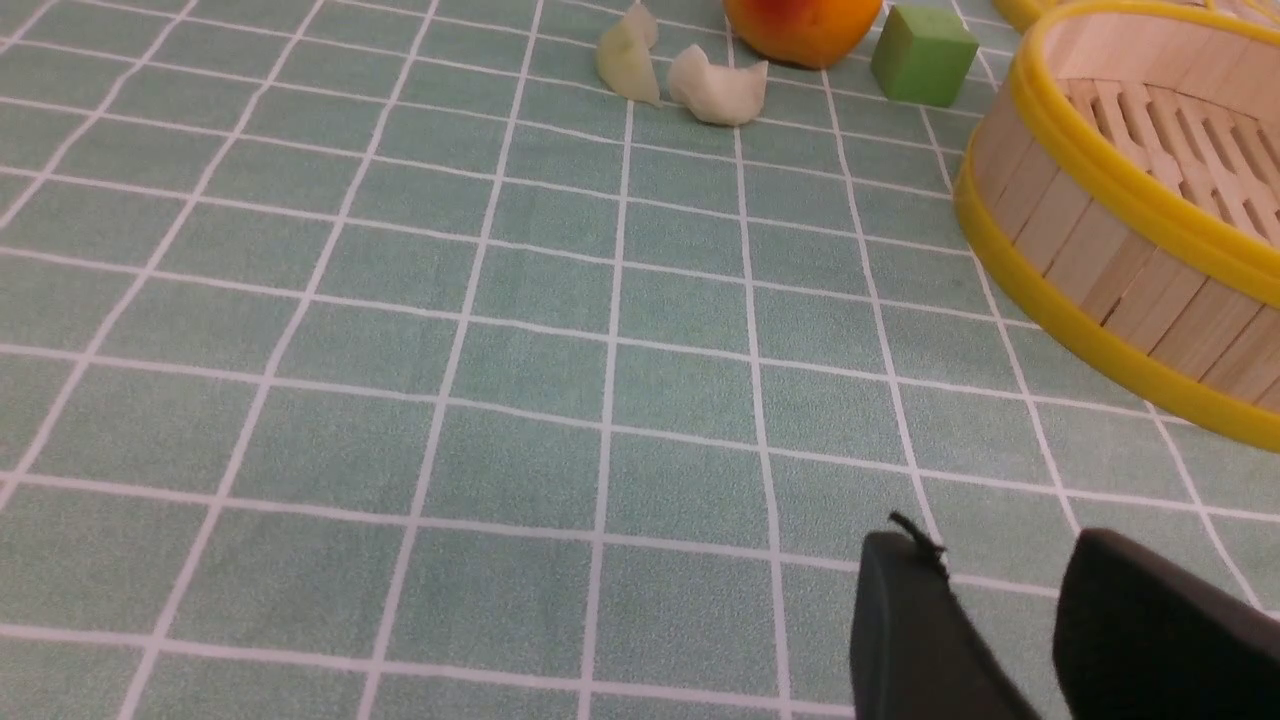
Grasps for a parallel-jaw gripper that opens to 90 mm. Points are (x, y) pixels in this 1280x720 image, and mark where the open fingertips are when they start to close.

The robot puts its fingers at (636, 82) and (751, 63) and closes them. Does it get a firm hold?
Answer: No

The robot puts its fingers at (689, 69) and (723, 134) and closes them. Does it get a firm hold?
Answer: Yes

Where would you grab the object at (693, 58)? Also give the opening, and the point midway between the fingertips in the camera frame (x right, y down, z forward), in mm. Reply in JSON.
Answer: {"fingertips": [[665, 110], [784, 90]], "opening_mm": 67, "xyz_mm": [37, -122, 408]}

